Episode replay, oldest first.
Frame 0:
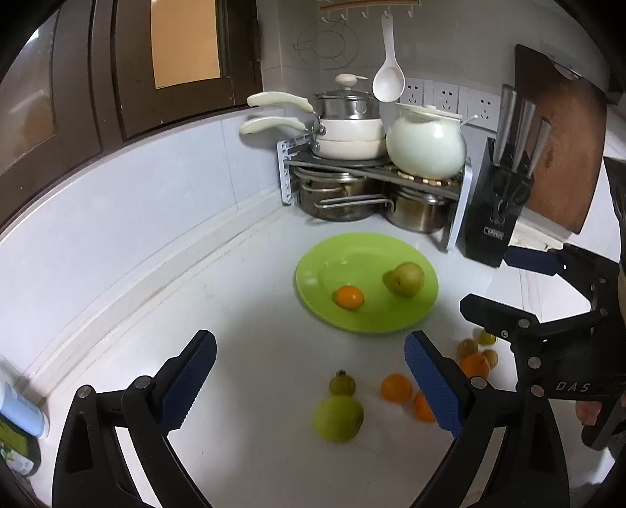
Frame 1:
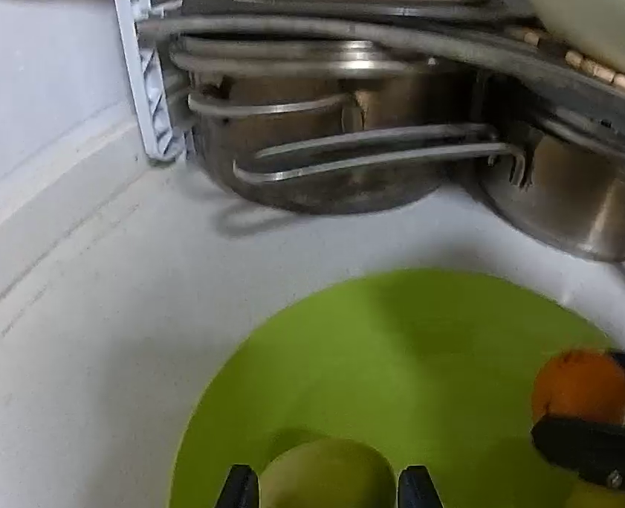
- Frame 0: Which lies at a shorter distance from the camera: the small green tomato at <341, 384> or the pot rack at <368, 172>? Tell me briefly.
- The small green tomato is nearer.
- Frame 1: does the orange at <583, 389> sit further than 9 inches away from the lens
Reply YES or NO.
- NO
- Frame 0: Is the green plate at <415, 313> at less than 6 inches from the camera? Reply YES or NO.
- NO
